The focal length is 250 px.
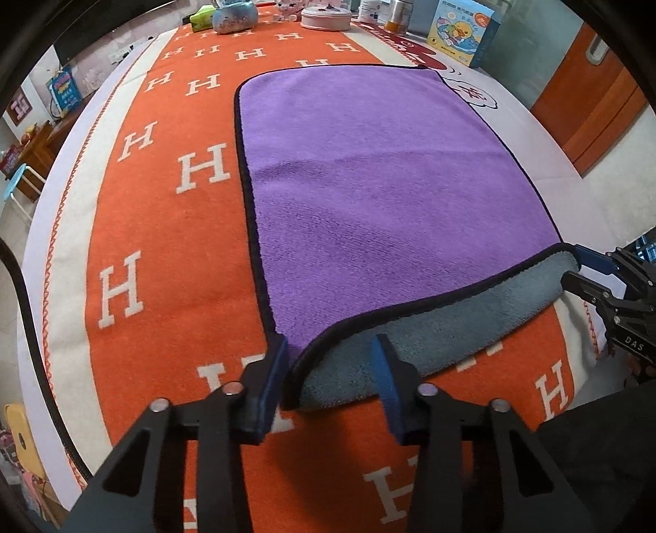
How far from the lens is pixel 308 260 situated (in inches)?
5.80

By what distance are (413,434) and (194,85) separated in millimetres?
391

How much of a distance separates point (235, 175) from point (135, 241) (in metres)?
0.09

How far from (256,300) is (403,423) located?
0.10m

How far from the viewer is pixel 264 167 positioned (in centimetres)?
16.8

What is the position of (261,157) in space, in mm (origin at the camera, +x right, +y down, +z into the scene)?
(-49, -91, 172)

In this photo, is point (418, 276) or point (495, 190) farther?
point (495, 190)

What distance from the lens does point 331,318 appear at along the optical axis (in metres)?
0.14

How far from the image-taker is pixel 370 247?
0.15 meters

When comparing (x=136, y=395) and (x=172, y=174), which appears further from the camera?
(x=172, y=174)

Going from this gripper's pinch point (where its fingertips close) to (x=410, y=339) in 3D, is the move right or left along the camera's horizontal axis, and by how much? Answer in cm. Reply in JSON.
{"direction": "right", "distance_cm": 4.4}

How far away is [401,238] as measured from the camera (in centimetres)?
15.7

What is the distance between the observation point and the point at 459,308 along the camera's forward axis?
0.13m

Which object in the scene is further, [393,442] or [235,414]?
[393,442]

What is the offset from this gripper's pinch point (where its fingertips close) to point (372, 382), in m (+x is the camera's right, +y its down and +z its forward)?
(0.024, 0.018, -0.013)

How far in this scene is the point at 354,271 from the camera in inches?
5.79

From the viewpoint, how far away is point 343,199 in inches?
6.44

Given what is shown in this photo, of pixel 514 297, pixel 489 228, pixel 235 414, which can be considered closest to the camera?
pixel 235 414

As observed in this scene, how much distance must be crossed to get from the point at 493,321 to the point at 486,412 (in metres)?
0.09

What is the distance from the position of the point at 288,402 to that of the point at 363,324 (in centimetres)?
5.2

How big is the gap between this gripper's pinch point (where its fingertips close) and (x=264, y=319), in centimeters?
3.6

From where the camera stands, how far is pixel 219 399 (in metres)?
0.07

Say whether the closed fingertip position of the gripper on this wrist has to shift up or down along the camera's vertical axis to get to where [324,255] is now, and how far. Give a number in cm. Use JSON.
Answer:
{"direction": "up", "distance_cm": 4.8}

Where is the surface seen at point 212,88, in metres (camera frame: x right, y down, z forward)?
(-0.137, -0.228, 0.217)

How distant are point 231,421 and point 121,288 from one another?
141mm

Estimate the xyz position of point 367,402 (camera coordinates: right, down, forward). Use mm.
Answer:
(23, 70, 127)

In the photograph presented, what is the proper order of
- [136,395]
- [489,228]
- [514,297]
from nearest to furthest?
[136,395] < [514,297] < [489,228]
